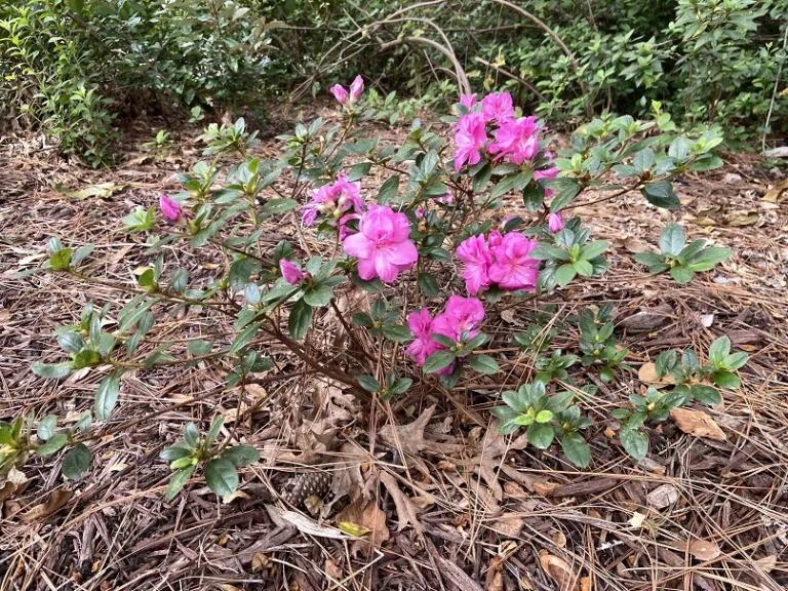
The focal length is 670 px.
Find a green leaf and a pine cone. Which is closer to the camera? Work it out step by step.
Green leaf: pixel (107, 395), depth ≈ 57.0 cm
Pine cone: pixel (307, 486), depth ≈ 70.5 cm
Compare the depths: 57.0 < 70.5
Answer: green leaf
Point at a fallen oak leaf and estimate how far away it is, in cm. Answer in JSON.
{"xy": [697, 424], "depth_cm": 75.5}
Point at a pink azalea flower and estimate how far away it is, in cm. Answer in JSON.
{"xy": [382, 244], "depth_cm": 61.3}
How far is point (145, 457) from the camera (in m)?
0.744
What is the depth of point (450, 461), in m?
0.741
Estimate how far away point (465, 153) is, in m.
0.715
